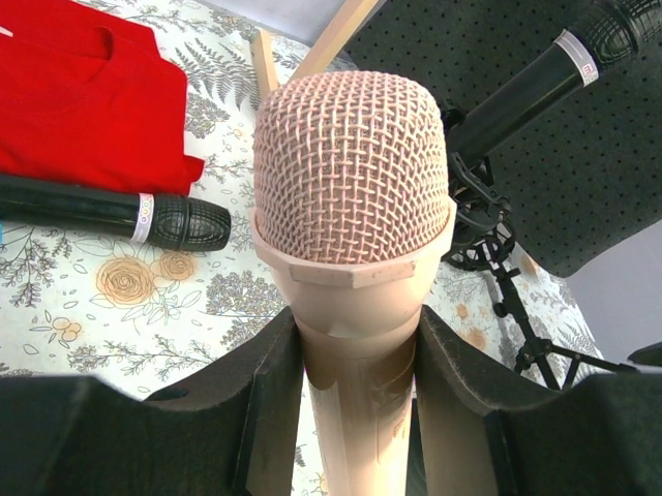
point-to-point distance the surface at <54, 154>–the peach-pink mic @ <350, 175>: 31 cm
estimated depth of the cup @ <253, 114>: no cup in this image
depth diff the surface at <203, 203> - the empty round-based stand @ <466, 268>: not visible
